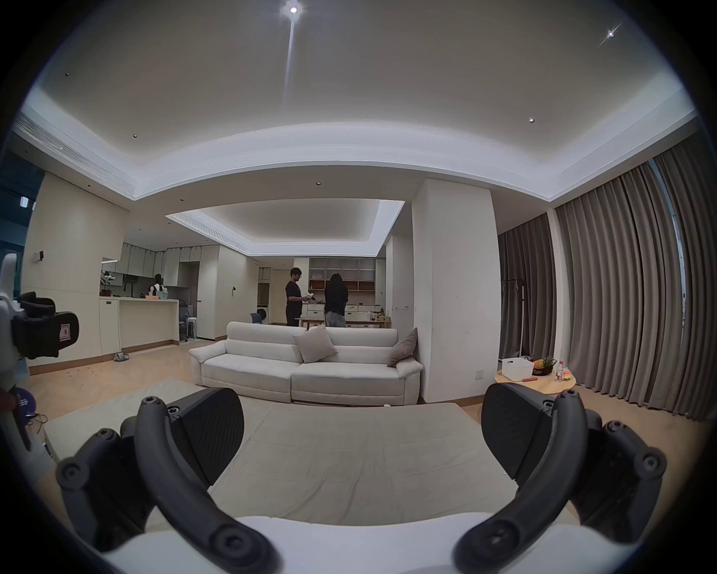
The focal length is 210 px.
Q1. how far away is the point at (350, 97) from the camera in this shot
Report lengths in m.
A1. 1.353 meters.

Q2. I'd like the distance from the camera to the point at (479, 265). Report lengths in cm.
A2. 194.3 centimeters.

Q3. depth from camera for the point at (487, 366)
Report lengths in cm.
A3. 187.4 centimeters.

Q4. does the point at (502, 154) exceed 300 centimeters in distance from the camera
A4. No.

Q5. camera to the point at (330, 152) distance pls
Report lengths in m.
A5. 1.851 meters.

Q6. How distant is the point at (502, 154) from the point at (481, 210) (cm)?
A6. 77.7 centimeters.

